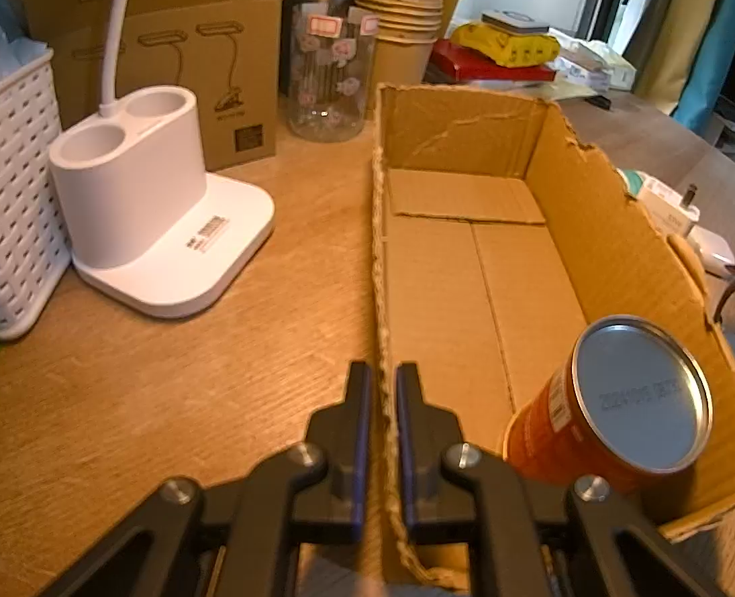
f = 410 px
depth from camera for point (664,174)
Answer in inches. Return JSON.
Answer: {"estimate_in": 14.2}
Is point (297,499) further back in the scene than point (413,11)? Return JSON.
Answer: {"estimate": false}
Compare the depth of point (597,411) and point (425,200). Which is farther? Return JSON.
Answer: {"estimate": "point (425,200)"}
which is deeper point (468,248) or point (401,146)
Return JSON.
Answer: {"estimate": "point (401,146)"}
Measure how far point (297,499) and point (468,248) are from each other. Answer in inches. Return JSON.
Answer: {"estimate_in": 7.3}
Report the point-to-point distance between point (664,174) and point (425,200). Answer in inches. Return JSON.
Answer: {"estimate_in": 12.9}
